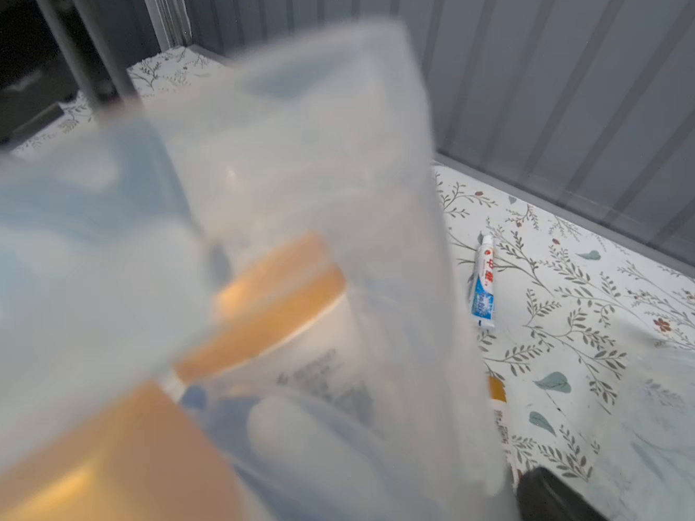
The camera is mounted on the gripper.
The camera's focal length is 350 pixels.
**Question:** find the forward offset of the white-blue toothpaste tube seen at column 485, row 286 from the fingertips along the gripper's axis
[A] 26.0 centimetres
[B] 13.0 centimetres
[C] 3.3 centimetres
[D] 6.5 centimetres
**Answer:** A

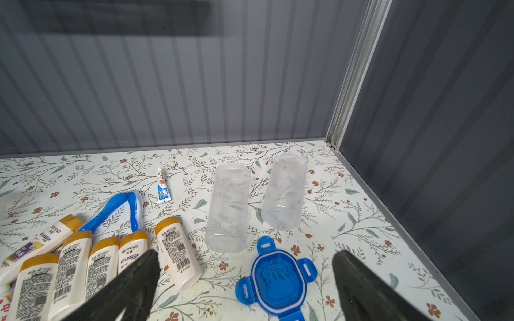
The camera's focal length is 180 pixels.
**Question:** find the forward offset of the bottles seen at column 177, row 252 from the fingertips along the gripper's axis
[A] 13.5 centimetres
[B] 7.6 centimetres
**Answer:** A

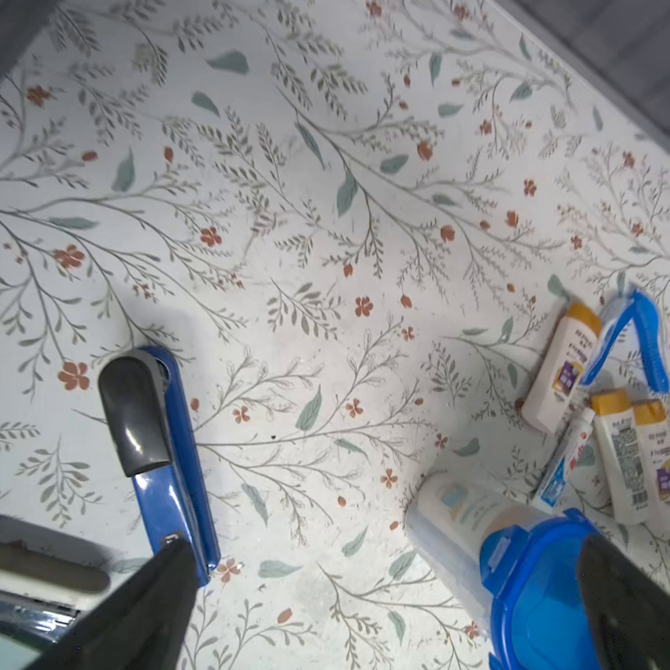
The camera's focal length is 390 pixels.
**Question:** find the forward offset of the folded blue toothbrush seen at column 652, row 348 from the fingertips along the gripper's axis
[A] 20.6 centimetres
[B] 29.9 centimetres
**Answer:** B

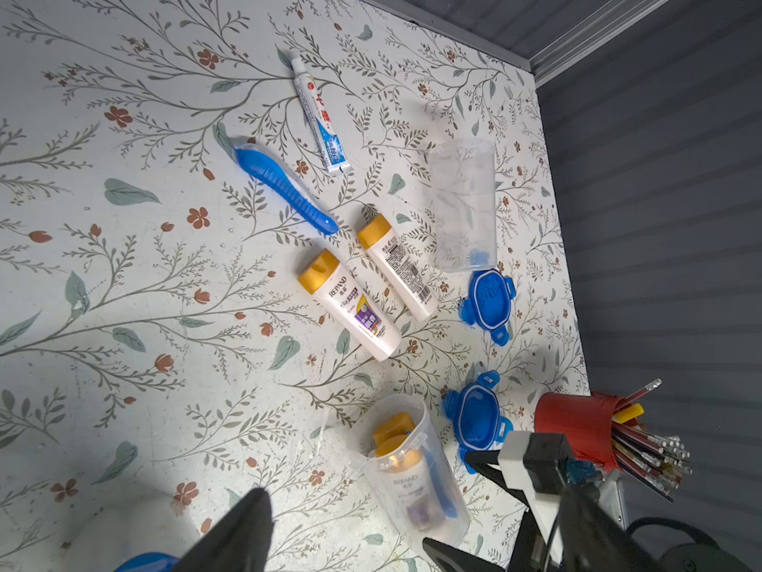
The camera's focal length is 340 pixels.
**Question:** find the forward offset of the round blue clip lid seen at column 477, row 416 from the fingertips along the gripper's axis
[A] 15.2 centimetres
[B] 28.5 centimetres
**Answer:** B

